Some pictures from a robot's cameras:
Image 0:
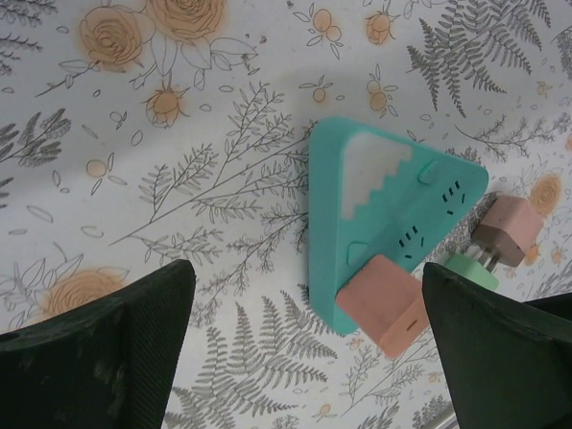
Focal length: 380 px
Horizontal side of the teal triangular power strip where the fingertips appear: left
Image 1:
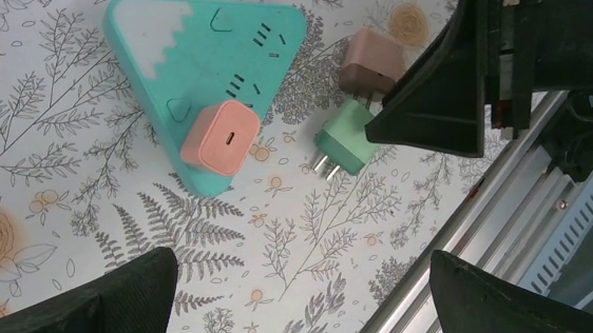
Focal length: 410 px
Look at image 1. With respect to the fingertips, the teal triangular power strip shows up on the left side of the frame.
